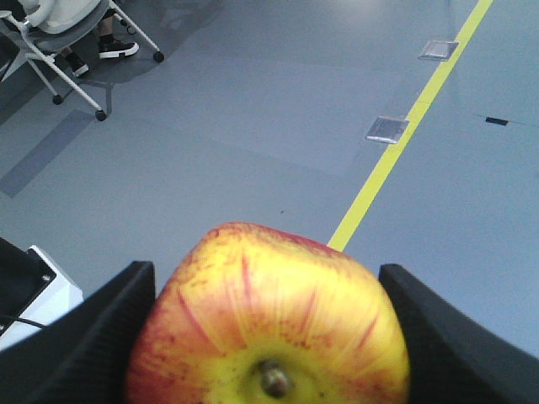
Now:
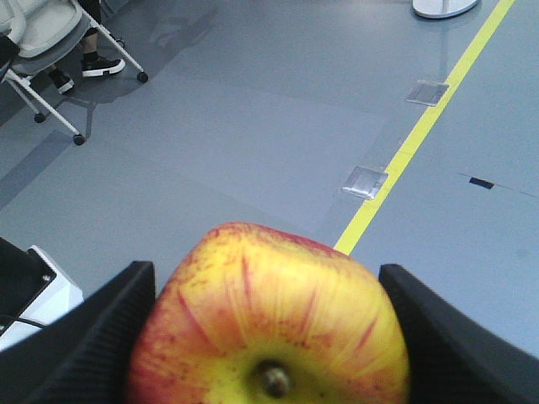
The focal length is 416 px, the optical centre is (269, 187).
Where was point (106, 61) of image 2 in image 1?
[121, 43]
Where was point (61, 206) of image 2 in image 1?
[89, 175]
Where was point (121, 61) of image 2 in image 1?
[135, 44]
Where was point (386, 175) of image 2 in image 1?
[406, 122]
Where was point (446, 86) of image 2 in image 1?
[456, 43]
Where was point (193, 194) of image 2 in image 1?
[221, 153]
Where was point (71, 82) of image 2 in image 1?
[86, 65]
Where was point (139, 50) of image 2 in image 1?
[151, 33]
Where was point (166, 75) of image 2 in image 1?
[181, 54]
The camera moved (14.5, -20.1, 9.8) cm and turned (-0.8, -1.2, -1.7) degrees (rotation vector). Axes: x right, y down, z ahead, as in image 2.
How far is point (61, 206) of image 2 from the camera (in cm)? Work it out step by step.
Same point in image 1: (89, 175)
Lens distortion: small
With the camera's turn undone = (89, 175) rotated by (0.8, 1.2, 1.7) degrees = (100, 164)
Shift in y = 164 - 206 = -42 px
Pixels from centre = 164 - 187 = -23 px
Depth = (focal length * move down - pixels from centre * move ahead) / shift = (416 * (-20.1) - (-23) * 9.8) / (-42) = (-8361.6 - (-225.4)) / (-42) = -8136.2 / (-42) = 193.7 cm
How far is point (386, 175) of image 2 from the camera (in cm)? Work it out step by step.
Same point in image 1: (406, 122)
Lens distortion: small
With the camera's turn undone = (406, 122) rotated by (0.8, 1.2, 1.7) degrees = (418, 120)
Shift in y = 120 - 175 = -55 px
Pixels from centre = 120 - 187 = -67 px
Depth = (focal length * move down - pixels from centre * move ahead) / shift = (416 * (-20.1) - (-67) * 9.8) / (-55) = (-8361.6 - (-656.6)) / (-55) = -7705 / (-55) = 140.1 cm
